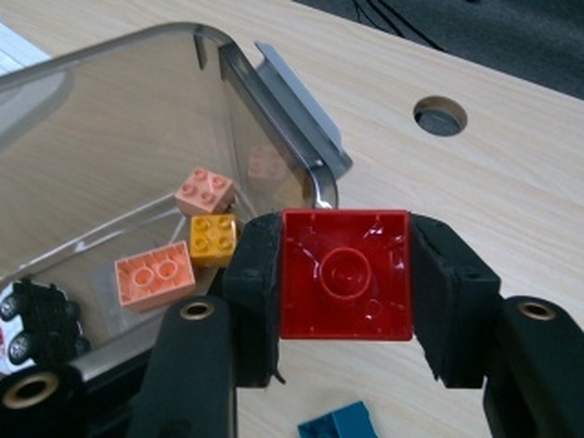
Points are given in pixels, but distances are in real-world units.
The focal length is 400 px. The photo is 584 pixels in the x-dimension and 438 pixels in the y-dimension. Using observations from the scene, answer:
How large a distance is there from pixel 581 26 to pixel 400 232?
1.747 metres

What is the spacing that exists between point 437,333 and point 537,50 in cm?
158.2

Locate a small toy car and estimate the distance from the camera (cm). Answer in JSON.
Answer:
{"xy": [28, 323], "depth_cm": 23.4}

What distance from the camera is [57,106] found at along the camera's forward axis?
0.230m

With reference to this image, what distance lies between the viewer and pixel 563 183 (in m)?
0.320

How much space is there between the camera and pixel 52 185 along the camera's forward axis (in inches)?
10.60

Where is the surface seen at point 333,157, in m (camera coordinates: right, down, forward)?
(0.020, -0.030, 0.191)

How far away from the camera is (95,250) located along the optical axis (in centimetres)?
30.0

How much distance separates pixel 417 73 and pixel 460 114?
2.36 inches

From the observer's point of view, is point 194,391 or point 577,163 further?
point 577,163

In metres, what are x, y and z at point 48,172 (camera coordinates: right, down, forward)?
(-0.156, -0.030, 0.260)

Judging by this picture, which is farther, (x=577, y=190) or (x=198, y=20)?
(x=198, y=20)

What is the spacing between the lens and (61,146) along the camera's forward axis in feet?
0.818

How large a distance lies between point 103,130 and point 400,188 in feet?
0.725

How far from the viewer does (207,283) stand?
11.13 inches

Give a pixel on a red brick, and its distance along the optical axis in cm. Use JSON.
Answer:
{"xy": [345, 274], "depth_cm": 9.5}

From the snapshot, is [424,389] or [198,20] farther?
[198,20]

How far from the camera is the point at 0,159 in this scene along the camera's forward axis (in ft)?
0.776

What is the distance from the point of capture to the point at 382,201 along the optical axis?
31.7cm
